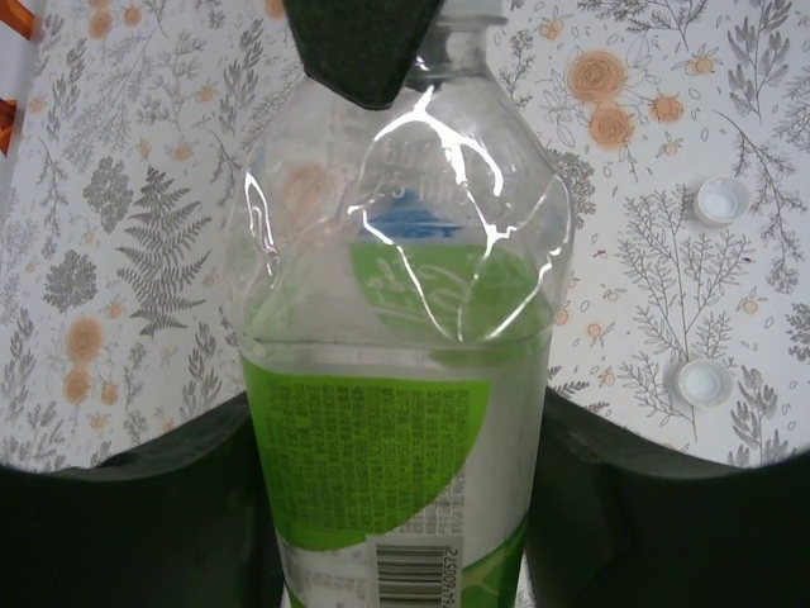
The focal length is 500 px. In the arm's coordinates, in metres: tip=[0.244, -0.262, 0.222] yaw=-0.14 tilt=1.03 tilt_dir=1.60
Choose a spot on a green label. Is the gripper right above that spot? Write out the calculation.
Green label: pixel (358, 452)
Spot straight below the gripper: (404, 367)
Gap right in the picture ≈ 0.014 m, after correcting for the viewing angle (in raw pixels, the point is left of the landing spot)
Gap up in the picture ≈ -0.013 m
Picture right, in the arm's axes = (cos(yaw), sin(yaw)) = (cos(-0.14), sin(-0.14)) = (0.990, -0.140)
Picture up, in the arm's axes = (-sin(yaw), cos(yaw)) = (0.140, 0.990)
Move = gap right × picture right + gap up × picture up = 0.014 × (0.990, -0.140) + (-0.013) × (0.140, 0.990) = (0.012, -0.015) m
Goal = tip + move = (0.244, -0.262) + (0.012, -0.015) = (0.256, -0.277) m
Distance to move = √(0.012² + (-0.015)²) = 0.019 m
Lined up (within 0.02 m)? 0.019 < 0.02, so yes
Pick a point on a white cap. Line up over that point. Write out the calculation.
White cap: pixel (724, 196)
Spot straight below the gripper: (404, 367)
Gap right in the picture ≈ 0.157 m
Gap up in the picture ≈ 0.112 m
Picture right, in the arm's axes = (cos(yaw), sin(yaw)) = (cos(-0.14), sin(-0.14)) = (0.990, -0.140)
Picture up, in the arm's axes = (-sin(yaw), cos(yaw)) = (0.140, 0.990)
Move = gap right × picture right + gap up × picture up = 0.157 × (0.990, -0.140) + 0.112 × (0.140, 0.990) = (0.171, 0.089) m
Goal = tip + move = (0.244, -0.262) + (0.171, 0.089) = (0.415, -0.173) m
Distance to move = √(0.171² + 0.089²) = 0.193 m
Already lined up (within 0.02 m)? 0.193 ≥ 0.02, so no
